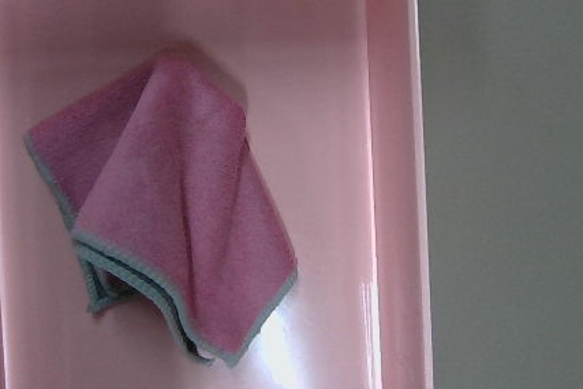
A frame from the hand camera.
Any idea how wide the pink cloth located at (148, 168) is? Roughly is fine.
It measures about 11 cm.
